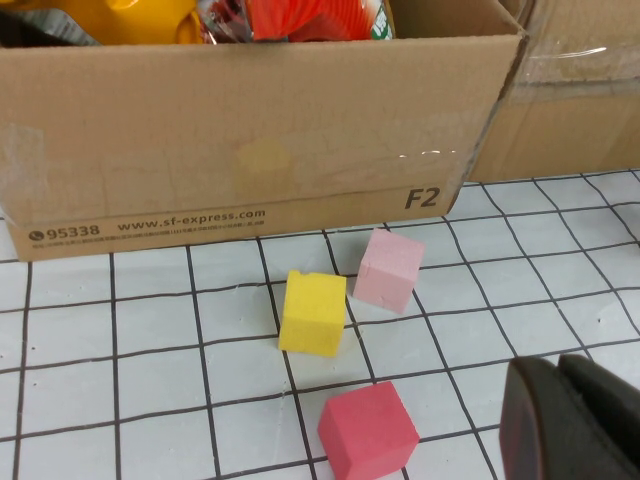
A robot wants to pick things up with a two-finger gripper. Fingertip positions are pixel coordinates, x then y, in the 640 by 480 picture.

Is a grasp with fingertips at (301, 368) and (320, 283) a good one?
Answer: Yes

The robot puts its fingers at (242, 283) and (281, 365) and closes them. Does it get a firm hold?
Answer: No

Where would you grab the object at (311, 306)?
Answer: [[264, 315], [354, 329]]

